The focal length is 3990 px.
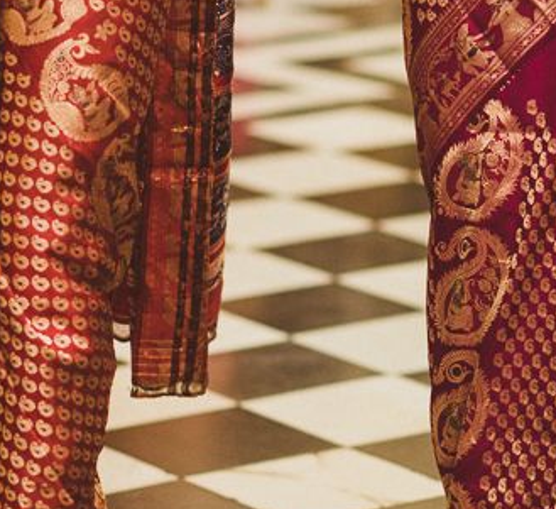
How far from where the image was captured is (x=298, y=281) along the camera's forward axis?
306 inches

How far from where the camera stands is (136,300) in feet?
15.9

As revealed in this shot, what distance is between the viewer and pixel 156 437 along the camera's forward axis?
6307 mm

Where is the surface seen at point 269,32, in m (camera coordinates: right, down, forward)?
(-0.02, -0.64, 11.61)

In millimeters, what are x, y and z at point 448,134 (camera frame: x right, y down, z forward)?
(198, -139, 4638)

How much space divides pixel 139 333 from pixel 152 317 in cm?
3

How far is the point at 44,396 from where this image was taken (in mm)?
4359

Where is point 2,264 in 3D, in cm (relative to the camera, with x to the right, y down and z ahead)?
(-30, 1, 434)

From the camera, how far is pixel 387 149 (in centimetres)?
942

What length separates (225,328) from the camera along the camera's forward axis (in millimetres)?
7270

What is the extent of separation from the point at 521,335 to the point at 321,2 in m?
7.72

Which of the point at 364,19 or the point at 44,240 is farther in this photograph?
the point at 364,19

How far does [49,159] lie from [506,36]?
574 millimetres

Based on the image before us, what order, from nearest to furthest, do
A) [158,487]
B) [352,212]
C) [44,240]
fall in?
[44,240]
[158,487]
[352,212]

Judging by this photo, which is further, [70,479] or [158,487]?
[158,487]

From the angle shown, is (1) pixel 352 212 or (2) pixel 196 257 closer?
(2) pixel 196 257

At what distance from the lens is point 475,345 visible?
15.3 feet

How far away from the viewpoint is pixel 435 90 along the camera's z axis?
467 cm

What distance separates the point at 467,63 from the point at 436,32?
7 cm

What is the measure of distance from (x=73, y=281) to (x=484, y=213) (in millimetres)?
521

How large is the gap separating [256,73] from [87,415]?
635 cm

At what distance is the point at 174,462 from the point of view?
611cm

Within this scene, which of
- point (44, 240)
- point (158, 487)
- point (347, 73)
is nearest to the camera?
point (44, 240)
